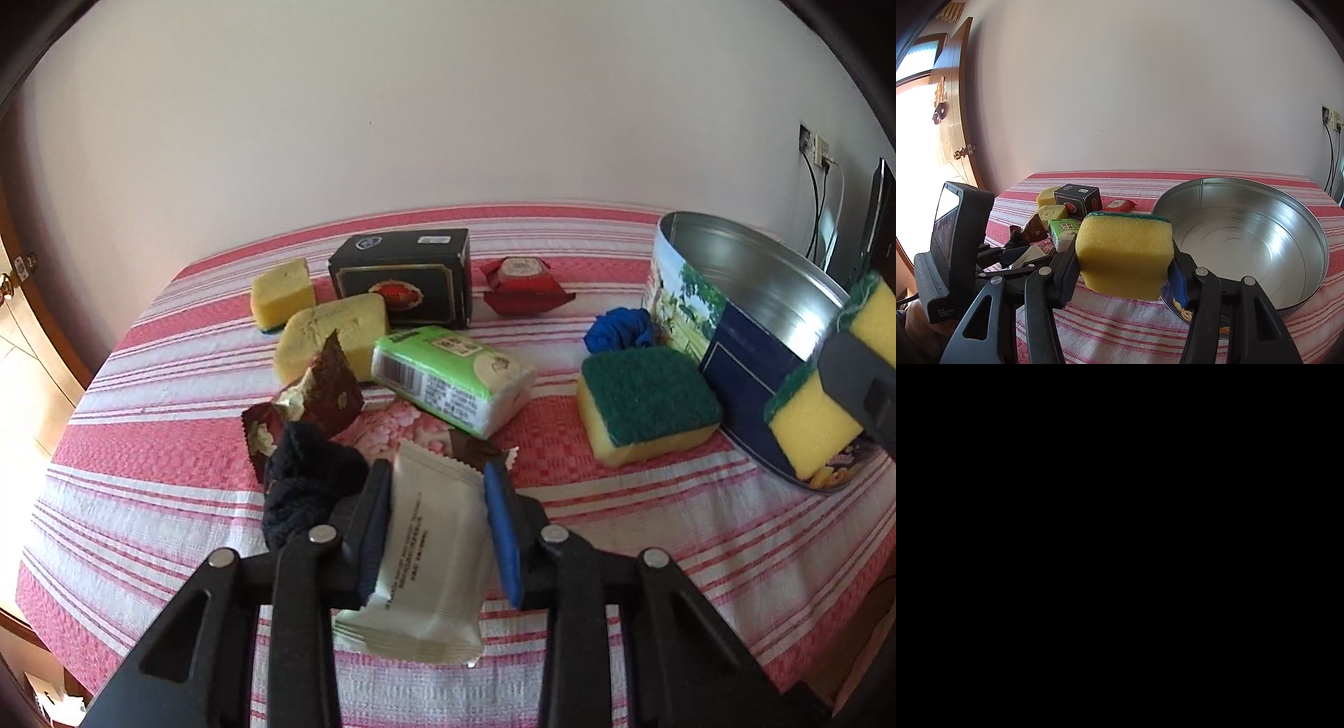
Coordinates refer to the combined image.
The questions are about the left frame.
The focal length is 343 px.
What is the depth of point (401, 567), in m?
0.09
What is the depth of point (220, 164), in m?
0.35
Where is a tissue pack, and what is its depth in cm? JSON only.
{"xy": [454, 378], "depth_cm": 14.3}
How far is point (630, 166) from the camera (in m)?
0.39
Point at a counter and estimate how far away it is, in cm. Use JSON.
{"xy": [672, 538], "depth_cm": 11.3}
